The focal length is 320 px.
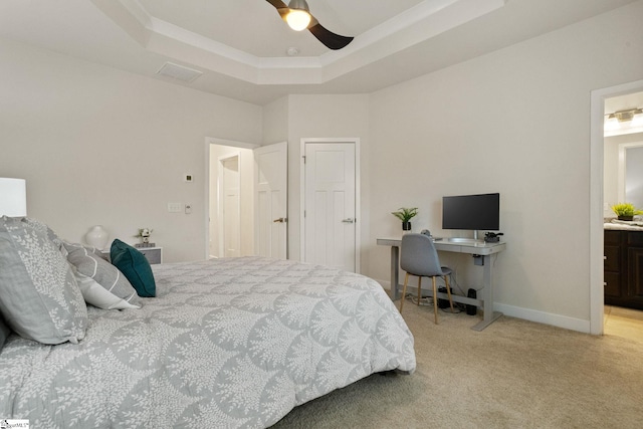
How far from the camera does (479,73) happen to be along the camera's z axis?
3.47 meters

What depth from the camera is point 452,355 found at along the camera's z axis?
236 centimetres

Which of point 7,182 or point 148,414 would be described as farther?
point 7,182

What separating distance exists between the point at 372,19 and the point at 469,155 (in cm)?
174

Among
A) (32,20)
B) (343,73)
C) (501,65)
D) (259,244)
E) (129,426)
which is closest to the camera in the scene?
(129,426)

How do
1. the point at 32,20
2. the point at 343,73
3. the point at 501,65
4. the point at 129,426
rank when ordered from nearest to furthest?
1. the point at 129,426
2. the point at 32,20
3. the point at 501,65
4. the point at 343,73

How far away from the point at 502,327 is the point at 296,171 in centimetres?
309

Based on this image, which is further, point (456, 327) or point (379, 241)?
point (379, 241)

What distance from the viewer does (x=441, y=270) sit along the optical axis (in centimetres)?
316

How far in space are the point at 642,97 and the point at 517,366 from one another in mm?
3610

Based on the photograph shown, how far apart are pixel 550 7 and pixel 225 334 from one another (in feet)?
11.1

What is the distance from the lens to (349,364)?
67.0 inches

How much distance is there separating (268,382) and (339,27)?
10.9ft

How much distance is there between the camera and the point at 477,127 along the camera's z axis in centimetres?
350

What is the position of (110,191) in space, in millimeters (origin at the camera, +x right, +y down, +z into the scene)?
(-2370, -259, 3639)

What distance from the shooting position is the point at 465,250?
3.00 meters

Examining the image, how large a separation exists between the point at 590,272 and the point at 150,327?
3.39 meters

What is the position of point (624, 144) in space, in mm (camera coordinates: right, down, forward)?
(4089, -949, 4383)

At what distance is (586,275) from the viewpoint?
9.37 feet

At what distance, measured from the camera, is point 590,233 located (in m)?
2.82

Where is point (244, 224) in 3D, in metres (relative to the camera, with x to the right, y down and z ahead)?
(-1.32, 0.17, 5.58)

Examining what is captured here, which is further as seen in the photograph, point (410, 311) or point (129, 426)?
point (410, 311)

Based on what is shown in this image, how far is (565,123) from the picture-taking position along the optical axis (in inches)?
116
